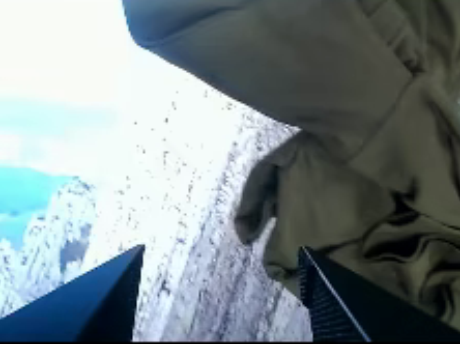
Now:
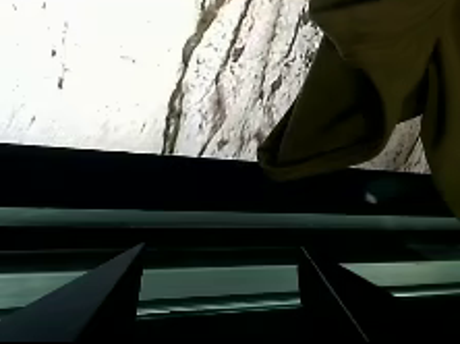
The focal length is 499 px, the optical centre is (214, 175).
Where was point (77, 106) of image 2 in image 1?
out of view
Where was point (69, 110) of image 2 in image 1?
out of view
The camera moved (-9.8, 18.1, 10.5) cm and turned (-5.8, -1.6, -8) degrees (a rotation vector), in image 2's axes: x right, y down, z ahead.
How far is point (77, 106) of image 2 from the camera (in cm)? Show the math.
Match in image 1: out of view, so can't triangulate
Estimated depth ≈ 27.4 cm
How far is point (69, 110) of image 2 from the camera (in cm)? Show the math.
Match in image 1: out of view, so can't triangulate
Estimated depth ≈ 27.4 cm
